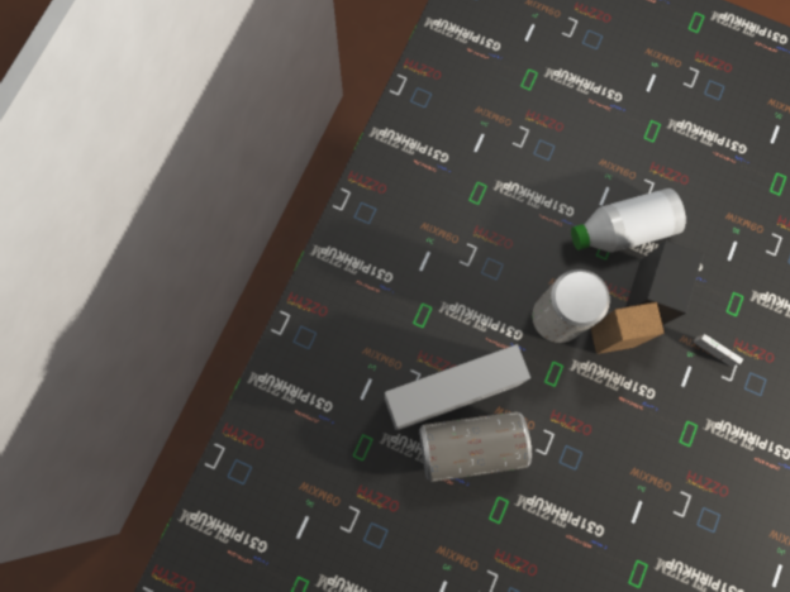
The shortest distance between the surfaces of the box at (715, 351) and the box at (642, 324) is 8 centimeters.
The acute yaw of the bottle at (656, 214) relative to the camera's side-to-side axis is 16°.
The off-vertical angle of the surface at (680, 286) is 90°.
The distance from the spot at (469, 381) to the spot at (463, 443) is 7 centimeters.
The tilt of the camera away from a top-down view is 12°.
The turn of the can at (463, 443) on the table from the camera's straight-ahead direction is 78°.
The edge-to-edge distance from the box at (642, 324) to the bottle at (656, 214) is 8 centimeters.
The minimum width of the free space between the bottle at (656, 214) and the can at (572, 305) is 5 centimeters.
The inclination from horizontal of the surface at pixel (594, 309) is 1°.
